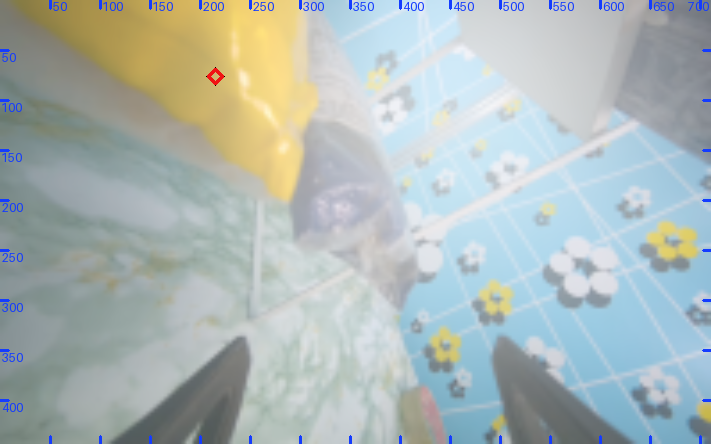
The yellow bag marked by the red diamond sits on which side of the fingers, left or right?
left

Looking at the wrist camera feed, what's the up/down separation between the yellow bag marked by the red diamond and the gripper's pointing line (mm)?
87 millimetres up

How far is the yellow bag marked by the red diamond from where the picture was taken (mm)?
33 millimetres

